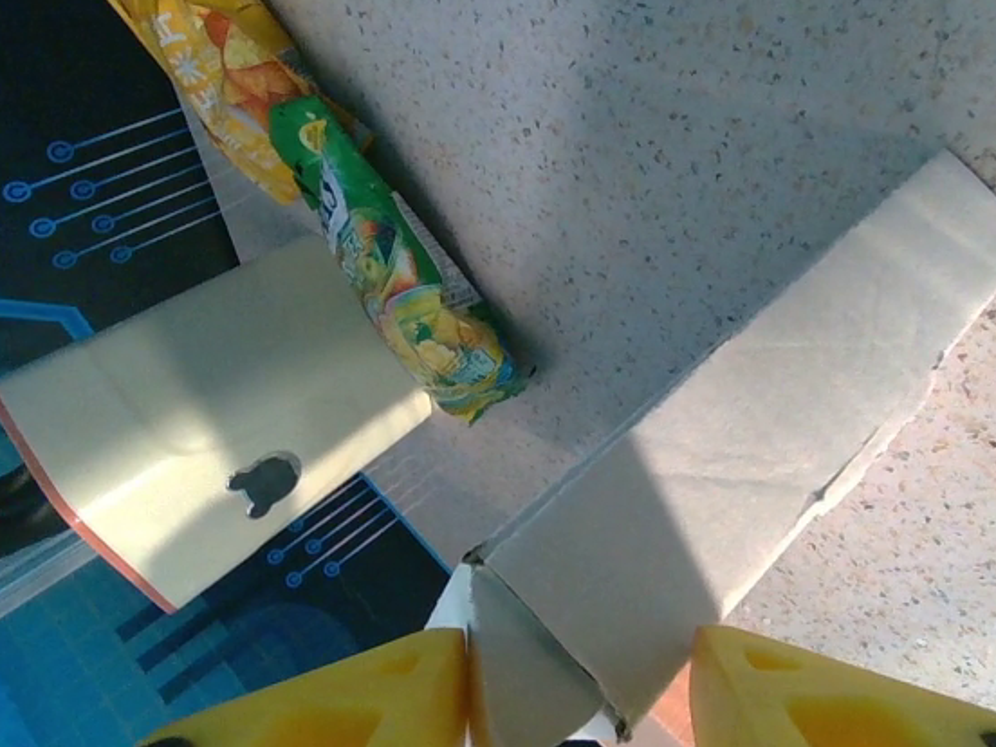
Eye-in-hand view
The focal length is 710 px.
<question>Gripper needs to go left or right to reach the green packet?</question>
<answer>left</answer>
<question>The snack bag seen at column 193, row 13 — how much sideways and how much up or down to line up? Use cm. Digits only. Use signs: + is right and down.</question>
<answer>[-17.4, -9.0]</answer>
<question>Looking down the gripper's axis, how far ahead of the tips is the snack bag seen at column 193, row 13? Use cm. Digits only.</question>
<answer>29.3</answer>
